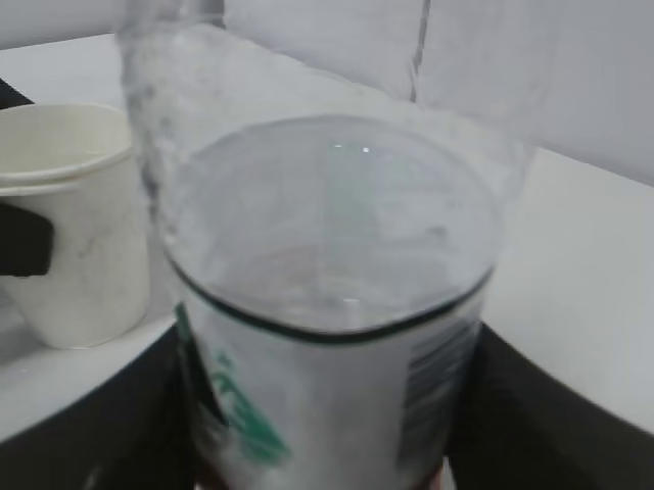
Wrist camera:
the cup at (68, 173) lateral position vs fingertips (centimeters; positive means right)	-8.7
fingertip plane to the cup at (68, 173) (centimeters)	7.0
